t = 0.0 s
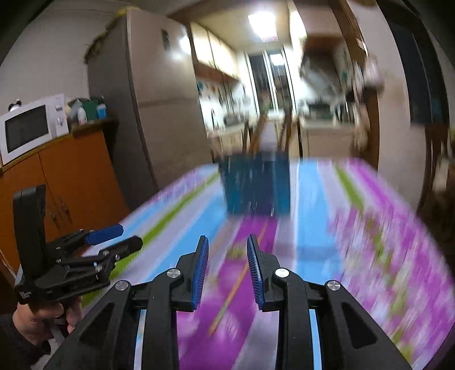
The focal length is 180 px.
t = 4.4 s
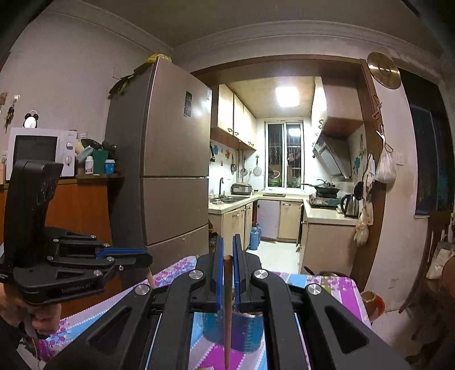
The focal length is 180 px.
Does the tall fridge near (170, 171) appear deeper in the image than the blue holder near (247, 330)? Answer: Yes
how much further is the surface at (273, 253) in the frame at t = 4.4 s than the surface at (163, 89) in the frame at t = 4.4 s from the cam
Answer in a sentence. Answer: That's about 166.6 cm.
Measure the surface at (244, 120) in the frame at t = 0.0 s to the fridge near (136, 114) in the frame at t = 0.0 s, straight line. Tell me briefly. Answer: Approximately 255.0 cm.
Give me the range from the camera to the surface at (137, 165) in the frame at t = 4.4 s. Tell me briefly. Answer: 79.3 cm from the camera.
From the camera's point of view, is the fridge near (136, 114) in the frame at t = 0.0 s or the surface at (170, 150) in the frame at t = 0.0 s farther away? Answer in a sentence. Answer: The surface at (170, 150) in the frame at t = 0.0 s is further away.
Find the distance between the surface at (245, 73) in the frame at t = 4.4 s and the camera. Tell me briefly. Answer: 132.6 cm, roughly.
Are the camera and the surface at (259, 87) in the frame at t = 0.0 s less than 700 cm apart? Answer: Yes
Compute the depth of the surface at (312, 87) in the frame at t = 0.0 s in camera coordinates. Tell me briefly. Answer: Estimated at 243.8 cm.
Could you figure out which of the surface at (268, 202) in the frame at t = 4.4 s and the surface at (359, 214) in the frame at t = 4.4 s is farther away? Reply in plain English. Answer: Looks like the surface at (268, 202) in the frame at t = 4.4 s.
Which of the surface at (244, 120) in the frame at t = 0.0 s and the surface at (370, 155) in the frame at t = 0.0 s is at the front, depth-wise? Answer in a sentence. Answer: That would be the surface at (370, 155) in the frame at t = 0.0 s.
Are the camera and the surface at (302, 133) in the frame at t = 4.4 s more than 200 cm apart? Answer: Yes
